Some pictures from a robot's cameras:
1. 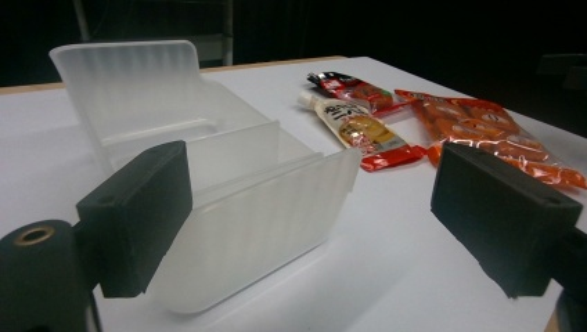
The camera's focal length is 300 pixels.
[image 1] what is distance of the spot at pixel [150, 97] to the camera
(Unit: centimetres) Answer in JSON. {"result_cm": 31.1}
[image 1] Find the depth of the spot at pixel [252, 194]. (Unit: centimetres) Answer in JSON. {"result_cm": 13.5}
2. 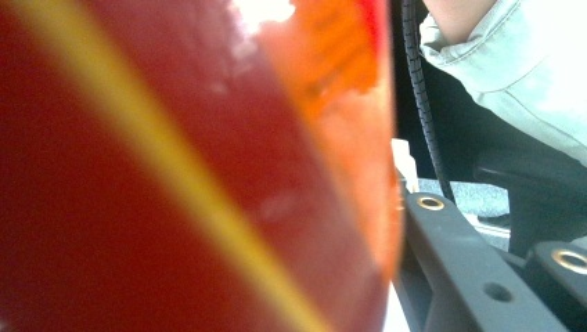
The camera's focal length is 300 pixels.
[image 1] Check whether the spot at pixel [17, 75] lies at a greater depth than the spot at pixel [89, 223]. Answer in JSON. {"result": true}
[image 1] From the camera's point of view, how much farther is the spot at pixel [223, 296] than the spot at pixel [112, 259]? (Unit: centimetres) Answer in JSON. {"result_cm": 11.0}
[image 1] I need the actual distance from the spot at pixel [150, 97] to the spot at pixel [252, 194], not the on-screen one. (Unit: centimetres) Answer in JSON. {"result_cm": 23.4}
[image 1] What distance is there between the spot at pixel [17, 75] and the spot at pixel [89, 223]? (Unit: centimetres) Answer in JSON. {"result_cm": 220.1}
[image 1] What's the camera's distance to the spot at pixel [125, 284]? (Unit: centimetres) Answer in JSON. {"result_cm": 6.6}
